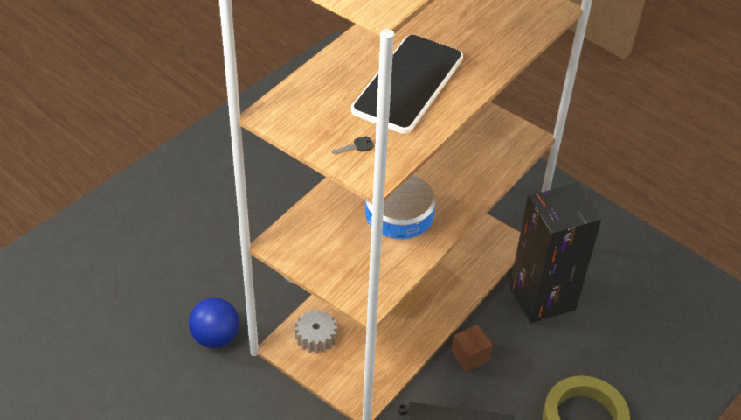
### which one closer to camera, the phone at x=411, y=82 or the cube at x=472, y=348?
The phone

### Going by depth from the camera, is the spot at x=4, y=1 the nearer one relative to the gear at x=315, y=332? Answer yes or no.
No

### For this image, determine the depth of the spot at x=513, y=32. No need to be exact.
1.3 metres

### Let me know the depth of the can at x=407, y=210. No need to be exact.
1.3 metres

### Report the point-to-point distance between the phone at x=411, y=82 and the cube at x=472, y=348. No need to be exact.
0.4 metres

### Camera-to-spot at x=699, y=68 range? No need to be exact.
3.3 metres

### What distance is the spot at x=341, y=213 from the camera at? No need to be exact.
1.4 metres

